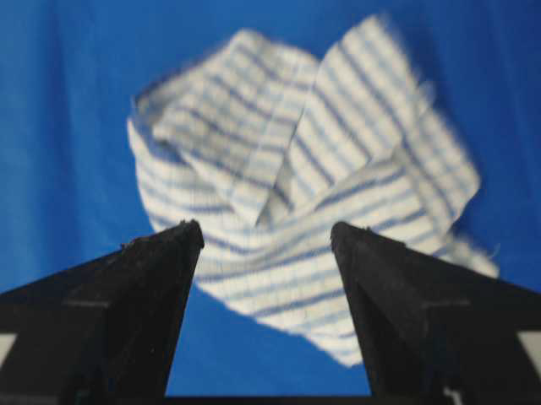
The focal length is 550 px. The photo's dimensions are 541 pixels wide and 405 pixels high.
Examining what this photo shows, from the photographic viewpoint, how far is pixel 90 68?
0.339m

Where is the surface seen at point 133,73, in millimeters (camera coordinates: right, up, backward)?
(-83, 85, -342)

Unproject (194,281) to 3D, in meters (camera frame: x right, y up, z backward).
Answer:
(-0.043, -0.042, -0.324)

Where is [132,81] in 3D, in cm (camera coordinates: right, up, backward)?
(-8.4, 8.0, -34.1)

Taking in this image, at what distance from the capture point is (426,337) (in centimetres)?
8.7

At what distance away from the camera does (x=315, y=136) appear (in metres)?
0.340

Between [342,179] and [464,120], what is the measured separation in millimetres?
93

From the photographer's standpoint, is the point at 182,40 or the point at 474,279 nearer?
the point at 474,279

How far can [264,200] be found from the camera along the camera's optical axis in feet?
1.083

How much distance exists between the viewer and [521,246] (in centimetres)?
34.4

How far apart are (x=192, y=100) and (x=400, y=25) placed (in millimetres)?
146

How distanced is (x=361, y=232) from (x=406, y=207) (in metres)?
0.209

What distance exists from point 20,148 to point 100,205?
58mm

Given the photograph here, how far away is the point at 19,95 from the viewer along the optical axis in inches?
12.96

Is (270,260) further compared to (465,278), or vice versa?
(270,260)

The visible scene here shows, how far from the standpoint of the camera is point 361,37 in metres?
0.352

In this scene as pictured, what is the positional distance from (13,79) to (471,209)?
0.292 meters

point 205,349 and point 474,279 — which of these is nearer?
point 474,279

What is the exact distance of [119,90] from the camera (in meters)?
0.340

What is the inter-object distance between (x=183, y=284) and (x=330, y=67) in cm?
24.8

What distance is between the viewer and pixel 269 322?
32.6cm
